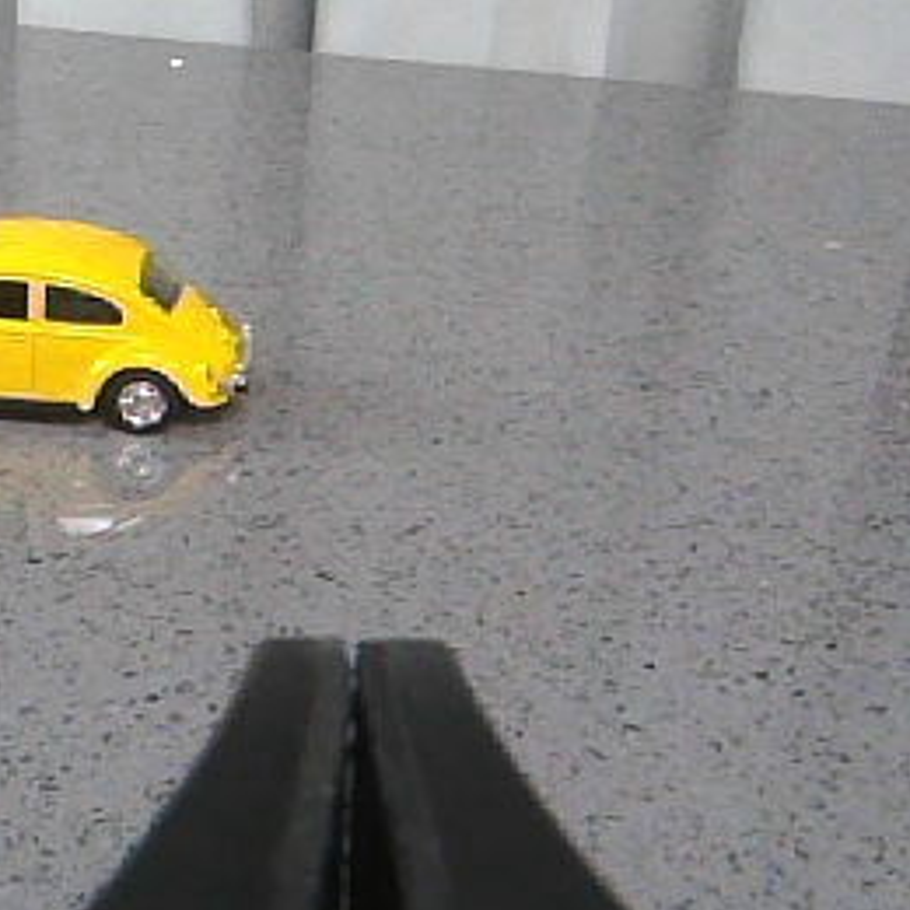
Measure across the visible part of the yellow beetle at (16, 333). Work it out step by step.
Actual span ≈ 4.4 cm
Opposite edges: (11, 397), (26, 219)
Span in the image = √((26 - 11)² + (397 - 219)²) = 179 px
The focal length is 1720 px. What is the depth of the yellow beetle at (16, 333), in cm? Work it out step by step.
Depth = focal length · actual span / span in the image = 1720 · 4.4 / 179 = 42.3 cm
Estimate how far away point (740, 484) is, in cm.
41.2
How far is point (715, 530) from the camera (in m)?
0.392
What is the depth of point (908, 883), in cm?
28.8
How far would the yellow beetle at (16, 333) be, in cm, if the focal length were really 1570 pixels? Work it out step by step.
Depth = focal length · actual span / span in the image = 1570 · 4.4 / 179 = 38.6 cm
